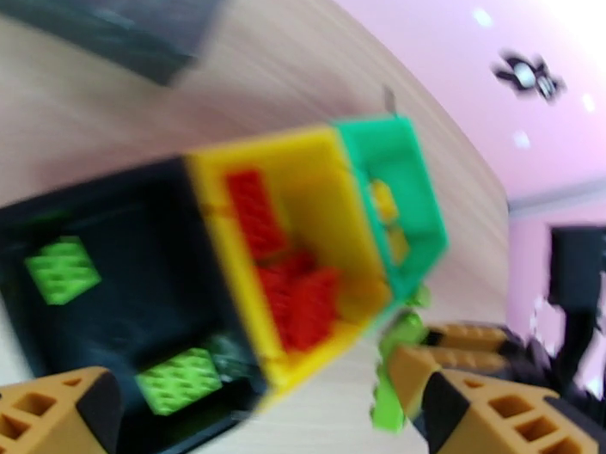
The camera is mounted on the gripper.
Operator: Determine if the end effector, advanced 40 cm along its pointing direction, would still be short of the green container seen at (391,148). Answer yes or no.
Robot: no
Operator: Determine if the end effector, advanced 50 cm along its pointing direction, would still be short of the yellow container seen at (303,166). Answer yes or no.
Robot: no
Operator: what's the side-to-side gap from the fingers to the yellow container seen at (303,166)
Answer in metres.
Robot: I'd say 0.026 m right.
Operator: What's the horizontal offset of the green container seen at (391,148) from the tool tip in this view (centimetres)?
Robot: Just about 12.3 cm right.
